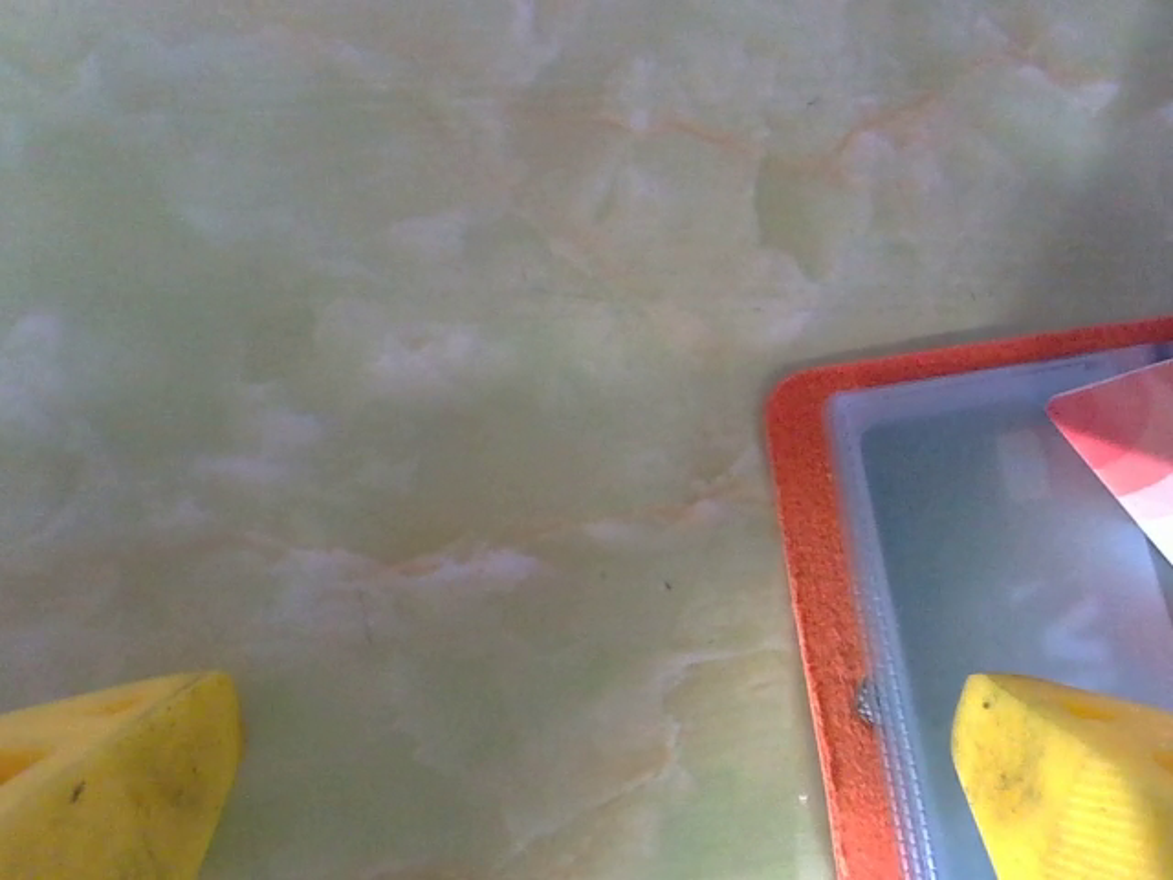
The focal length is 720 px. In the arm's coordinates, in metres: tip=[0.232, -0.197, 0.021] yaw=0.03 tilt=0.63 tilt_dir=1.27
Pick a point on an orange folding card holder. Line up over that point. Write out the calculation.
Orange folding card holder: at (816, 545)
Spot straight below the gripper: (579, 649)
Error right in the image ≈ 0.036 m
Error up in the image ≈ 0.015 m
Image right, in the arm's axes = (cos(yaw), sin(yaw)) = (cos(0.03), sin(0.03)) = (1.000, 0.030)
Image up, in the arm's axes = (-sin(yaw), cos(yaw)) = (-0.030, 1.000)
Move = error right · image right + error up · image up = 0.036 · (1.000, 0.030) + 0.015 · (-0.030, 1.000) = (0.036, 0.016) m
Goal = tip + move = (0.232, -0.197) + (0.036, 0.016) = (0.268, -0.181) m
Distance to move = √(0.036² + 0.016²) = 0.039 m
Already lined up (within 0.02 m)? 0.039 ≥ 0.02, so no
